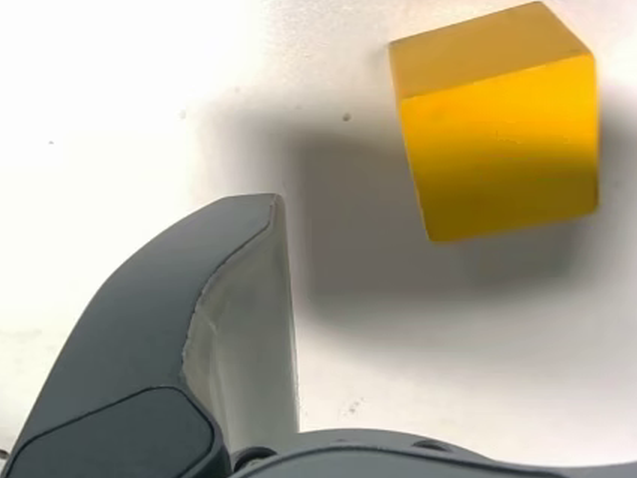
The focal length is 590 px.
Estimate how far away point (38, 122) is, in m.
0.183
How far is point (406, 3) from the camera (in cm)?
15.2
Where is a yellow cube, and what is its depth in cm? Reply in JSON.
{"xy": [496, 92], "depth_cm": 12.4}
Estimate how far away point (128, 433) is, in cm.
7.0
